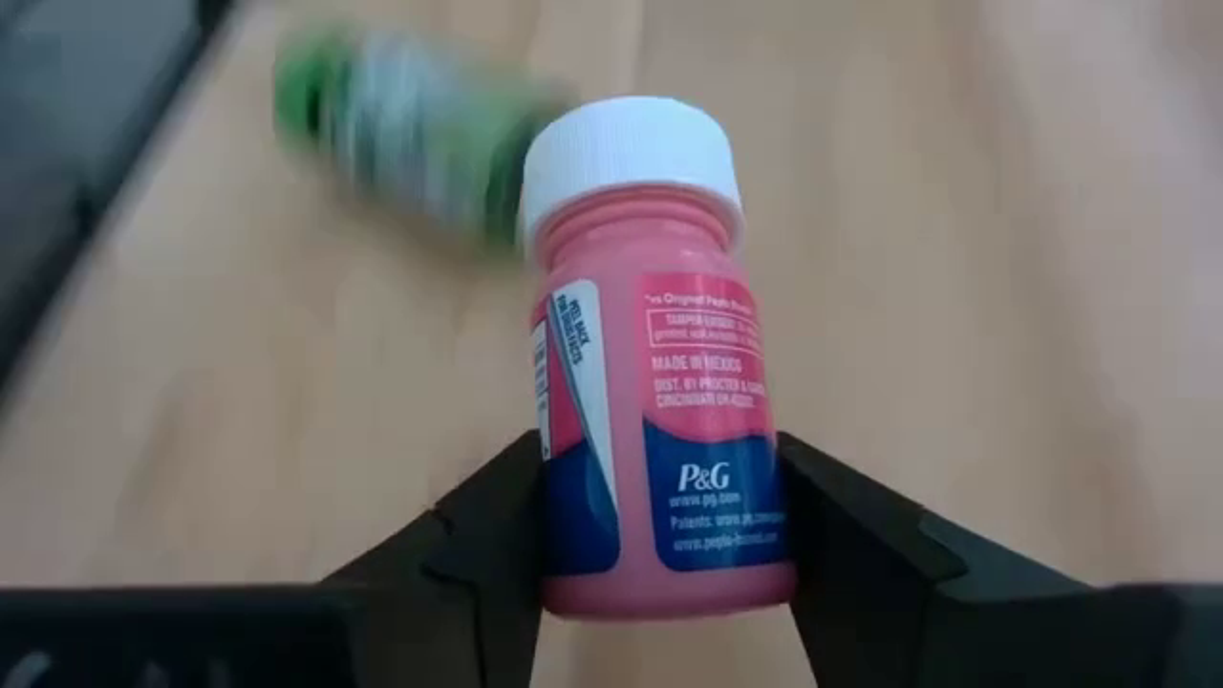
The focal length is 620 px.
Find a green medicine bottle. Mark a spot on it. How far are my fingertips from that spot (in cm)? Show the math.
Where the fingertips would meet: at (666, 453), depth ~ 10.9 cm
Green medicine bottle: at (423, 121), depth ~ 18.2 cm
Ahead = object depth - fingertip depth = 18.2 - 10.9 = 7.3 cm
Right of the fingertips ~ -6.4 cm
Down from the fingertips ~ -8.5 cm
Total distance = sqrt(ahead**2 + right**2 + down**2) = sqrt(7.3**2 + (-6.4)**2 + (-8.5)**2) = 12.9 cm
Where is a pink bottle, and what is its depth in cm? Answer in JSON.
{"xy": [652, 398], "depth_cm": 8.2}
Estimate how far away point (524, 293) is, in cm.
20.7
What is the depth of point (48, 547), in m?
0.176
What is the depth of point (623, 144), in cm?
9.6
